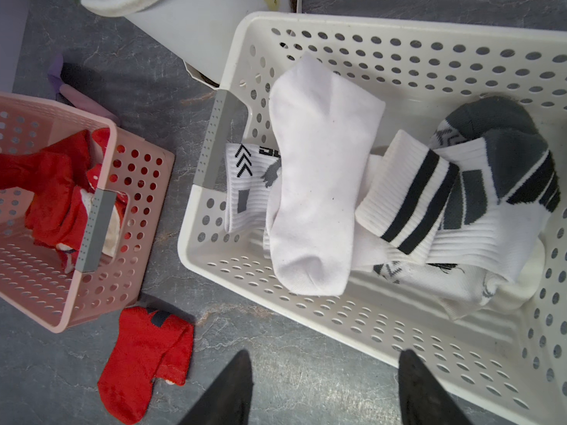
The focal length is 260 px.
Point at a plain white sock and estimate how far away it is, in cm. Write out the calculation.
Pixel: (318, 174)
Opposite edges: (287, 288), (333, 73)
Apparent size = √((333 - 287)² + (288 - 73)²) = 220 px
Real size ≈ 16.1 cm
Distance from the camera = focal length · real size / apparent size = 260 · 16.1 / 220 = 19.0 cm
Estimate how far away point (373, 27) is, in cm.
18.5
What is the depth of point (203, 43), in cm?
23.3
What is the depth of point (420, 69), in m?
0.208
